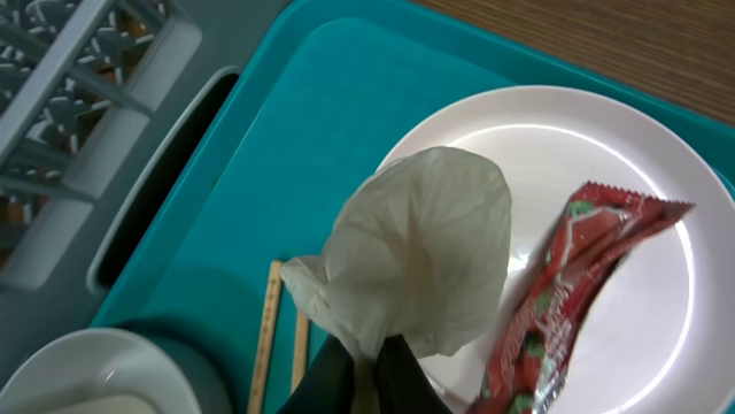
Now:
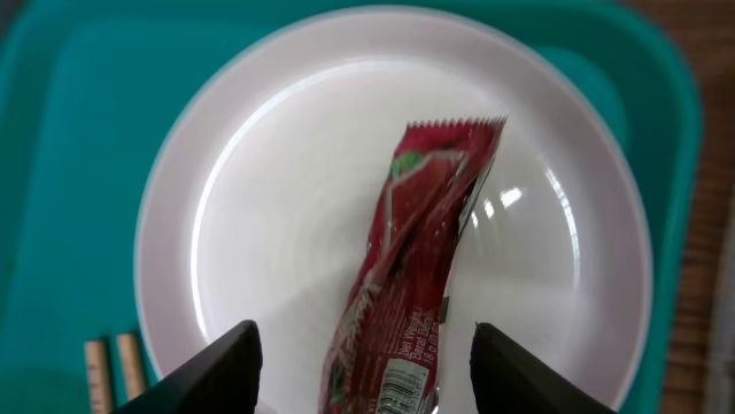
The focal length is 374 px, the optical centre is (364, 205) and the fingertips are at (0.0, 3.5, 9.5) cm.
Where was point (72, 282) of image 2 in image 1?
[268, 208]
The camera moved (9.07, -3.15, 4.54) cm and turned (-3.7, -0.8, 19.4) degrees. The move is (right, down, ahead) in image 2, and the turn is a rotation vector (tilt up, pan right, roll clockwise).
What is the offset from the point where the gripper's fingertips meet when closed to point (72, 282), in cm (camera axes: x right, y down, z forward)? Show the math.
Same point in image 1: (268, 208)
Lens distortion: small
With the camera's turn undone = (268, 208) rotated by (3.7, 0.8, -19.4) degrees = (276, 215)
Shift in x = 276 - 72 = 204 px
Pixels from centre = 276 - 364 = -88 px
Depth = (focal length × move right - pixels from centre × move ahead) / shift = (374 × 9.07 - (-88) × 4.54) / 204 = (3392.18 - (-399.52)) / 204 = 3791.7 / 204 = 18.6 cm
Right of the camera ≈ -14.7 cm
Down from the camera ≈ 3.9 cm
From the fingertips = (right, down, depth) - fingertips = (-14.7, 3.9, 18.6) - (0.0, 3.5, 9.5) = (-14.7, 0.4, 9.1) cm
Between the fingers? no
